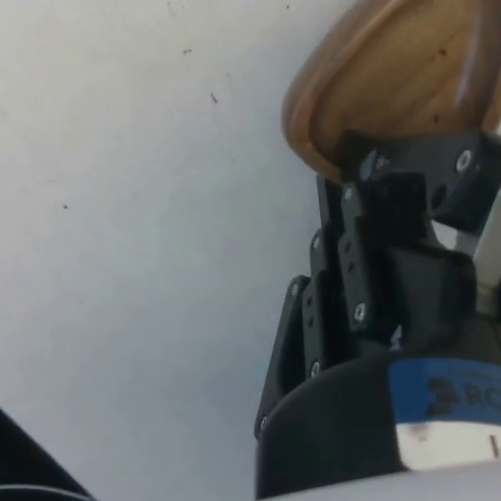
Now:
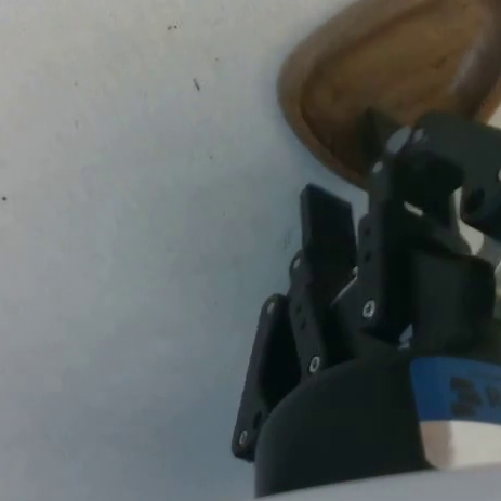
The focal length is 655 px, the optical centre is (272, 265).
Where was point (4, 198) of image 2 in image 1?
[65, 206]
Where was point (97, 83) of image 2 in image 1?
[130, 103]
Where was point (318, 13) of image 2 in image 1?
[313, 28]
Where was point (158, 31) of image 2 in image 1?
[176, 55]
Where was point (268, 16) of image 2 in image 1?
[269, 35]
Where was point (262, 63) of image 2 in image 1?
[268, 76]
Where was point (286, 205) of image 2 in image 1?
[304, 199]
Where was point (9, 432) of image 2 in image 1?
[87, 408]
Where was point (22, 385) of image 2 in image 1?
[94, 367]
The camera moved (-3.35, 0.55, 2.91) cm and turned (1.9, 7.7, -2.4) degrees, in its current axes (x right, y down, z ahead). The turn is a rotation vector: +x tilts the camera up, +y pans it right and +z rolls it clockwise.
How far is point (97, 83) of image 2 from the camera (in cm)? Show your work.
Same point in image 1: (130, 103)
Lens distortion: small
Without the rotation = (130, 103) rotated by (-1.9, -7.7, 2.4) degrees = (43, 112)
Parallax in x = 43 - 97 = -54 px
Pixels from centre = 43 - 272 = -229 px
Depth = (focal length * move right - pixels from centre * move ahead) / parallax = (655 * (-3.35) - (-229) * 2.91) / (-54) = (-2194.25 - (-666.39)) / (-54) = -1527.86 / (-54) = 28.3 cm
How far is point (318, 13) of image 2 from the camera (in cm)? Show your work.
Same point in image 1: (313, 28)
Lens distortion: small
Without the rotation = (313, 28) rotated by (-1.9, -7.7, 2.4) degrees = (234, 52)
Parallax in x = 234 - 318 = -84 px
Pixels from centre = 234 - 272 = -38 px
Depth = (focal length * move right - pixels from centre * move ahead) / parallax = (655 * (-3.35) - (-38) * 2.91) / (-84) = (-2194.25 - (-110.58)) / (-84) = -2083.67 / (-84) = 24.8 cm
